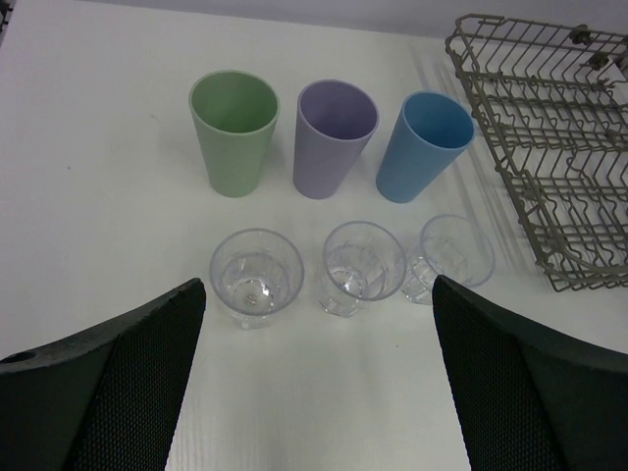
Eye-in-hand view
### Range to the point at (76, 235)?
0.411 m or so.

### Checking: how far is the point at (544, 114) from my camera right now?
Estimated at 0.670 m.

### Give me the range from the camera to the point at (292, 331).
0.411 m, roughly.

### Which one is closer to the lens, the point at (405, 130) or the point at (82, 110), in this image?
The point at (405, 130) is closer.

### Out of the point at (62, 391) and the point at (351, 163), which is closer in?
The nearer one is the point at (62, 391).

